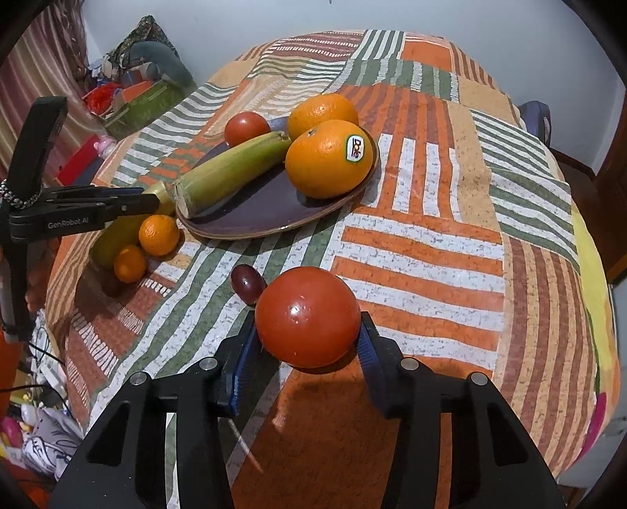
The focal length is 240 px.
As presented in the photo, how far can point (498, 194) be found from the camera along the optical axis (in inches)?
6.28

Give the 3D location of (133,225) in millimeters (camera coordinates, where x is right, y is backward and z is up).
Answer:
(-155, -175, 31)

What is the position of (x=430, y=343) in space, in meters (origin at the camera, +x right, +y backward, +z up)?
(0.067, -0.114, -0.045)

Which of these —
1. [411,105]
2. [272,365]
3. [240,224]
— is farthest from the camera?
[411,105]

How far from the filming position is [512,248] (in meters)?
0.126

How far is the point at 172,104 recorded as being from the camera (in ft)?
3.828

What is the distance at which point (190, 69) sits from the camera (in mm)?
1079

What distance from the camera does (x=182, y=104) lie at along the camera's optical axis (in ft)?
1.144

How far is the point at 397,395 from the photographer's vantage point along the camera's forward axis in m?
0.063

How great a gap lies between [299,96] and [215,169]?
23.2 cm

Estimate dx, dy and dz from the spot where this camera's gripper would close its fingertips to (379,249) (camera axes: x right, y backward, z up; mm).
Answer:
(45, -19, 43)

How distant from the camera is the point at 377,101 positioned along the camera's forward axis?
263mm

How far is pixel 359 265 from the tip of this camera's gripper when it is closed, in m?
0.048

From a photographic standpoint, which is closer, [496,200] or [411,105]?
[496,200]

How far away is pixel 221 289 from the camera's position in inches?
5.90

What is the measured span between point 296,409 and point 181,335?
82 mm

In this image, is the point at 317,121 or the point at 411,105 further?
the point at 411,105

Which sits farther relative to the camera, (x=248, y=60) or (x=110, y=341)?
(x=248, y=60)

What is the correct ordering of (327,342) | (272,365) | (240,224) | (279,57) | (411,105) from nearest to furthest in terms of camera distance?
(327,342), (272,365), (240,224), (411,105), (279,57)

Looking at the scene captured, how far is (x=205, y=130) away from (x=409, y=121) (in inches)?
11.92

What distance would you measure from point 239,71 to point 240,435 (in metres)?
0.601

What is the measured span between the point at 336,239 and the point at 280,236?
40 mm

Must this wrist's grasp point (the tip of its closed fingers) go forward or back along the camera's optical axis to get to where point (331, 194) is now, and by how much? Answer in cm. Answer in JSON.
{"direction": "forward", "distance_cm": 2.6}

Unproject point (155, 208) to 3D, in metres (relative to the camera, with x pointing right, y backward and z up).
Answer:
(-0.135, -0.184, 0.046)

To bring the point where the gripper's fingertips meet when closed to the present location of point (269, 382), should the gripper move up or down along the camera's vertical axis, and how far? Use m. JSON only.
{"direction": "down", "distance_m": 0.023}

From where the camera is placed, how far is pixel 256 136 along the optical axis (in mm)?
223

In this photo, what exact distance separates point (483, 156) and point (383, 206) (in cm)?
14.4
